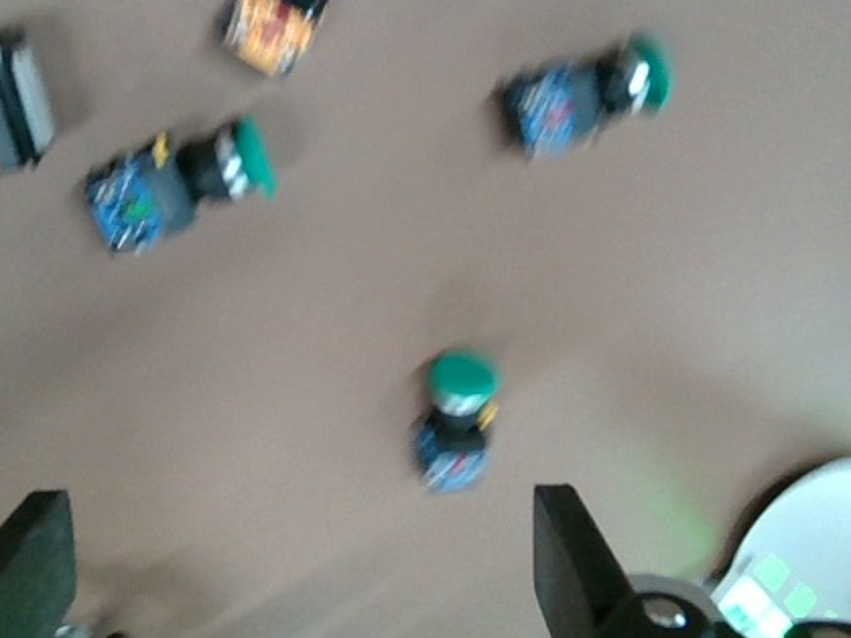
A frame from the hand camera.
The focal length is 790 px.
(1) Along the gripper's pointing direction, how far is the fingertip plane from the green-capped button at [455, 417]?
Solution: ~0.266 m.
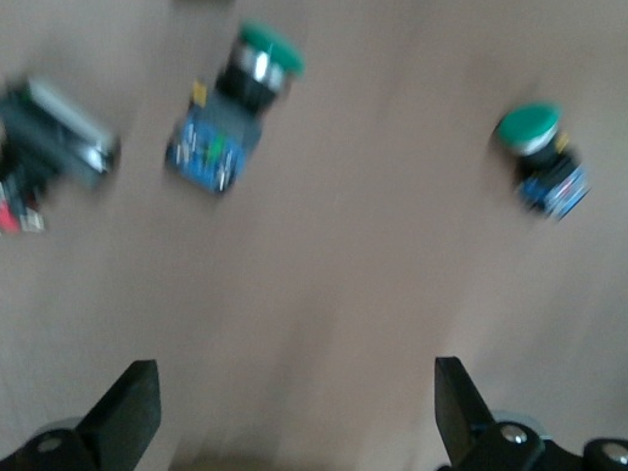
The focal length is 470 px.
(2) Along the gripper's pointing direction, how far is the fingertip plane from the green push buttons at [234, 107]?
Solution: ~0.070 m.
